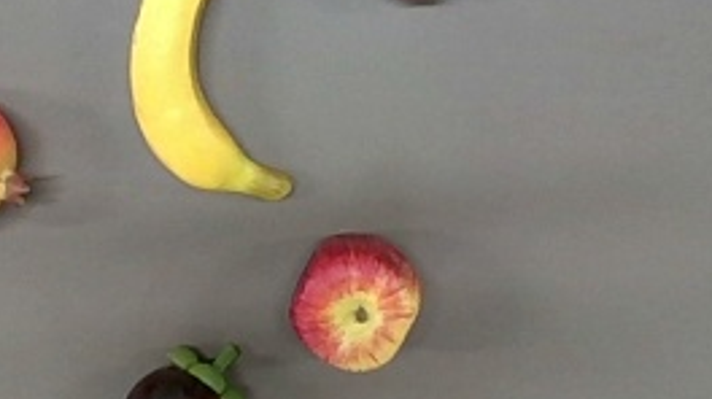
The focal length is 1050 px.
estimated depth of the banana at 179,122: 54.9 centimeters.
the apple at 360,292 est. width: 6.1 centimeters.
